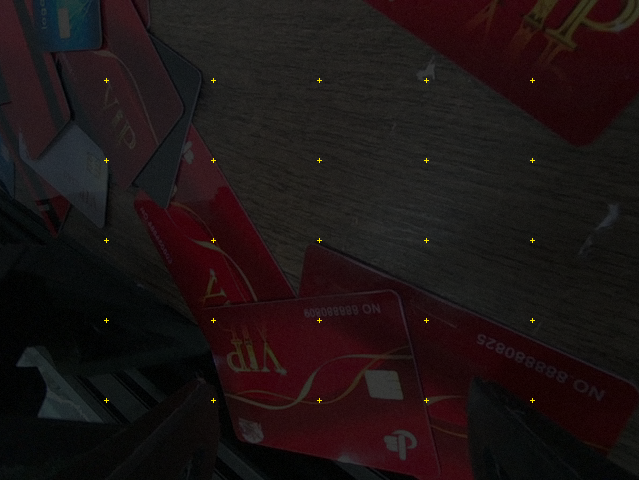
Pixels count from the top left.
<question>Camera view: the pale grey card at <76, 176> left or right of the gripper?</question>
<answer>left</answer>
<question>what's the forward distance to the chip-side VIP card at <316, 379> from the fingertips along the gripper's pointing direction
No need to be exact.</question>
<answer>3 centimeters</answer>
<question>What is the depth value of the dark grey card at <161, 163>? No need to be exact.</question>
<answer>15 centimeters</answer>
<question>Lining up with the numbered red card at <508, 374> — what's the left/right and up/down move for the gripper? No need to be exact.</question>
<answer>right by 4 centimeters / up by 1 centimeter</answer>
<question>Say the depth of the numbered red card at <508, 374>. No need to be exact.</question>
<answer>10 centimeters</answer>
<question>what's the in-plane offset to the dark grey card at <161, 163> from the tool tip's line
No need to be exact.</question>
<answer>left by 7 centimeters / up by 4 centimeters</answer>
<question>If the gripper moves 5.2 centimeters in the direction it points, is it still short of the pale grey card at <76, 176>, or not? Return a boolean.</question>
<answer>true</answer>
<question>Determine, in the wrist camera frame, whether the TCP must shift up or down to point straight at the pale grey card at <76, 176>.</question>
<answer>up</answer>
